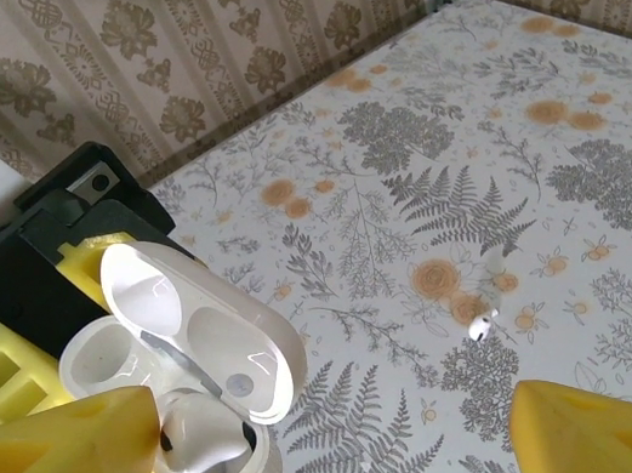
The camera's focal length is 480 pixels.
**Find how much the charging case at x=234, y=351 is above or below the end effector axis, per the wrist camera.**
up: 0.007 m

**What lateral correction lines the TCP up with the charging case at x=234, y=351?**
left: 0.020 m

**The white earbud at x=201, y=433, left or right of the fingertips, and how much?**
left: 0.027 m

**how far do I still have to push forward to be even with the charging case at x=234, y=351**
0.008 m

